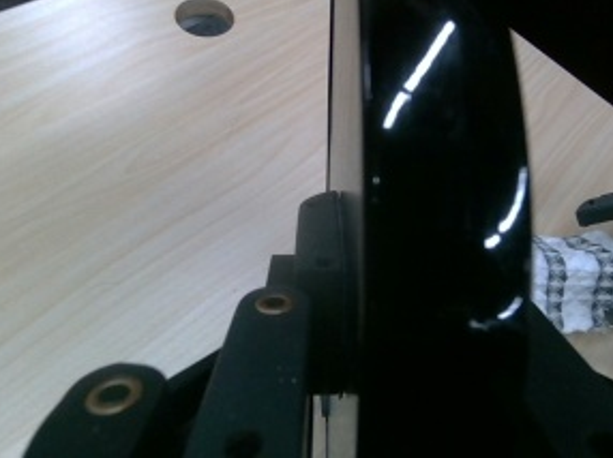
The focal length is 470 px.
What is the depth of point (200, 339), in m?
0.267
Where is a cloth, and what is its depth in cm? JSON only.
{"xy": [584, 275], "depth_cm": 29.7}
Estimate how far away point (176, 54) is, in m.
0.368
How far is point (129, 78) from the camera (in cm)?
34.8
